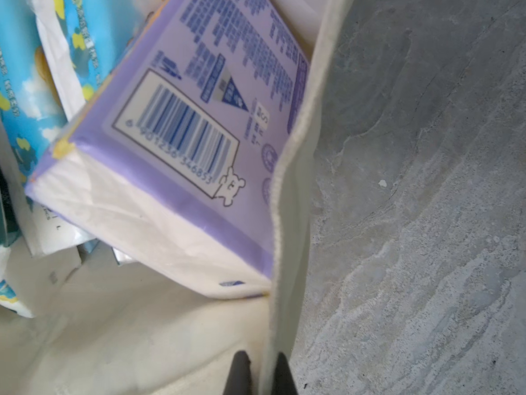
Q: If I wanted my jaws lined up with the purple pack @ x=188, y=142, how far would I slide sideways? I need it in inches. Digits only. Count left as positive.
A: 0.9
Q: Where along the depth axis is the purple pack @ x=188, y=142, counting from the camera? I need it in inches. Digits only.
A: 4.1
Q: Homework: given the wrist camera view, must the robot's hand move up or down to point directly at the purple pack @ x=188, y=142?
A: up
